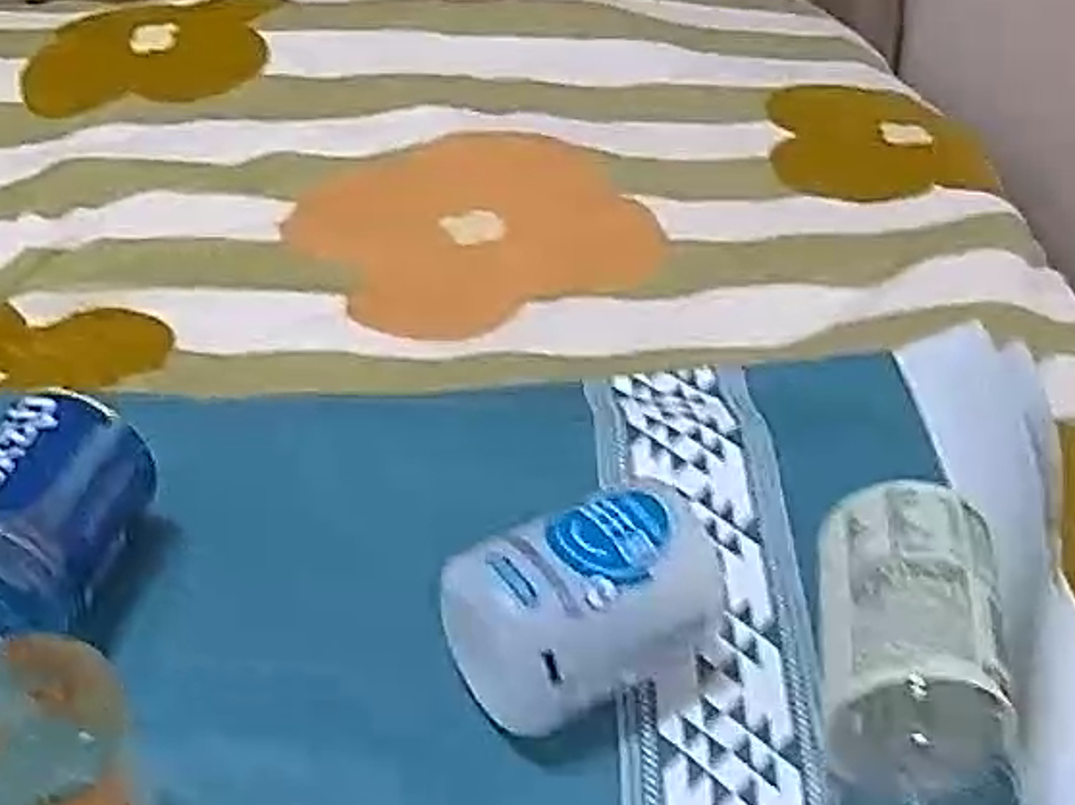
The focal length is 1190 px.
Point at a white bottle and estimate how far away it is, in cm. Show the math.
Location: (567, 609)
Edge pixels: (550, 518), (620, 688)
Apparent size = √((620 - 550)² + (688 - 518)²) = 184 px
Actual size ≈ 5.5 cm
Depth = focal length × actual size / apparent size = 1190 × 5.5 / 184 = 35.6 cm
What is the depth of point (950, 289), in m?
0.767
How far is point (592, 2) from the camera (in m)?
1.147
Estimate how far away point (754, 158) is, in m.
0.952
